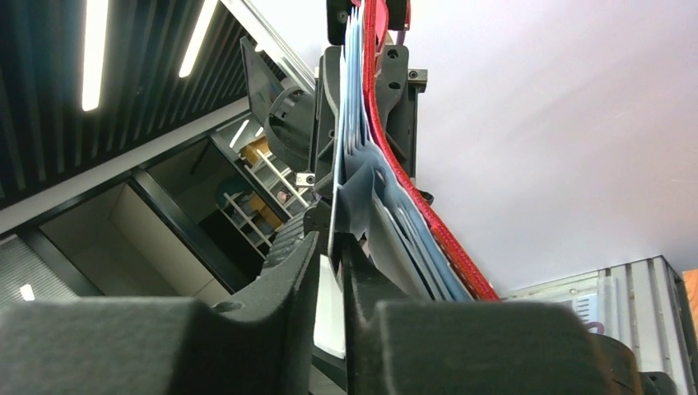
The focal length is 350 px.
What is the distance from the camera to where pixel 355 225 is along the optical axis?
139mm

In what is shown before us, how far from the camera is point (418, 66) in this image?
581mm

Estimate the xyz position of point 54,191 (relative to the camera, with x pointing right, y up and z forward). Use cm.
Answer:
(-267.6, 3.7, 322.1)

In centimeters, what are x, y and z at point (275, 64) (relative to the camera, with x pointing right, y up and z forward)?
(-14.2, 26.3, 71.0)

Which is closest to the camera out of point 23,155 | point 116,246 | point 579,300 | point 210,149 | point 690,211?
point 690,211

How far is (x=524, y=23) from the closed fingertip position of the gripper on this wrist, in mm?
483

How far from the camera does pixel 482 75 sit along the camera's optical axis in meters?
0.538

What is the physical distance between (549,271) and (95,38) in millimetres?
2698

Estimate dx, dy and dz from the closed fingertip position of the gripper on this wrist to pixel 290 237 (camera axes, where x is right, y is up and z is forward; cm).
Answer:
(-10.7, -6.7, 58.3)

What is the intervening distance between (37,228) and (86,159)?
73.7 centimetres

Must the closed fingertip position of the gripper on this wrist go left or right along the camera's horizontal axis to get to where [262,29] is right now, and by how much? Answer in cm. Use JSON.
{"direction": "left", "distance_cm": 15.3}

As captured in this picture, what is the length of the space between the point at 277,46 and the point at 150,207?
373.4 centimetres

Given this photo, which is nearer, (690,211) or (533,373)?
(533,373)

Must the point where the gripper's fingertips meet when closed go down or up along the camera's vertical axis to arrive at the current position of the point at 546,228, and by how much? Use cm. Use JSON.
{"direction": "down", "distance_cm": 3.8}

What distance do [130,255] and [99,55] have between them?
8.683 ft

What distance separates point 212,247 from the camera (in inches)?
152.82

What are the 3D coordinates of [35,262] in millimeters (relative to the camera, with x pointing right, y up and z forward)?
(-2704, -582, 3056)

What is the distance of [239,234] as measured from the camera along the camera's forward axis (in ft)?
14.700

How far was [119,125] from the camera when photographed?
3.306 m

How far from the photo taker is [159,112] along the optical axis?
11.919 feet

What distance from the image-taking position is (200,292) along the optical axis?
408.3 cm

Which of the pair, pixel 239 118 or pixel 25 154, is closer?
pixel 25 154

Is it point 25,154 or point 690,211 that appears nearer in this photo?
point 690,211

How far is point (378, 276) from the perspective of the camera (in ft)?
0.313

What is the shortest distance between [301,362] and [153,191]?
4.249 m

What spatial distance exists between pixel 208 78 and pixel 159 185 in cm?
129.0

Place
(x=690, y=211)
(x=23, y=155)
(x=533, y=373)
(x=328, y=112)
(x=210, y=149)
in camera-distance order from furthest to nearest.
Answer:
(x=210, y=149)
(x=23, y=155)
(x=690, y=211)
(x=328, y=112)
(x=533, y=373)
